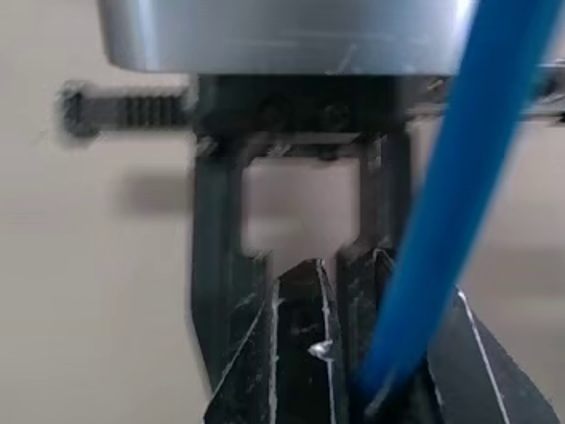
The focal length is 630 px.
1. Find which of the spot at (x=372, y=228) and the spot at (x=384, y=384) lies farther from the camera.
spot at (x=372, y=228)
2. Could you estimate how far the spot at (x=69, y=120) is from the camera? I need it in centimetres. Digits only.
12.7
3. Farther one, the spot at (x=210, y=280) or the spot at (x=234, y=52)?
spot at (x=210, y=280)
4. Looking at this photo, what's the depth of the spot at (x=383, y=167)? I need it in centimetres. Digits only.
12.6
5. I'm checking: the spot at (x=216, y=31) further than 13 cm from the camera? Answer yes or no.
No.
